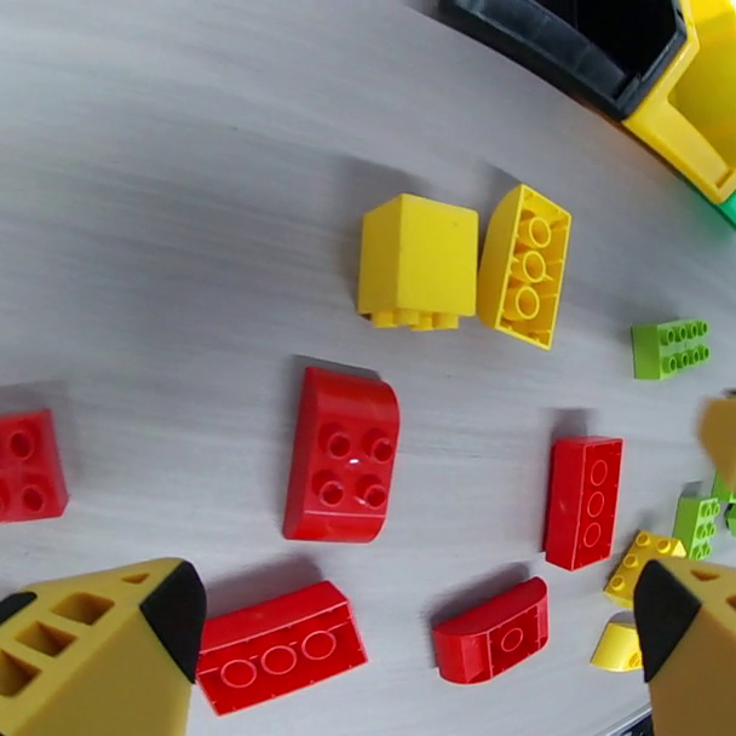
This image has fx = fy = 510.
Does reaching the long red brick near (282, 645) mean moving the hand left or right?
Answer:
Hmm, left.
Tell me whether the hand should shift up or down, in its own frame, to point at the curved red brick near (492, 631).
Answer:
To aim directly at the curved red brick near (492, 631), the end effector must shift, in its own frame, down.
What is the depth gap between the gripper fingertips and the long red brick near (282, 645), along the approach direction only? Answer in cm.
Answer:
Roughly 3.3cm ahead of the tips.
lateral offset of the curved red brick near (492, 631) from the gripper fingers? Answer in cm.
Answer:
3.9cm to the right to line up with the curved red brick near (492, 631).
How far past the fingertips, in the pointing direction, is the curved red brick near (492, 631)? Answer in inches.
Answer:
Around 2.6in forward.
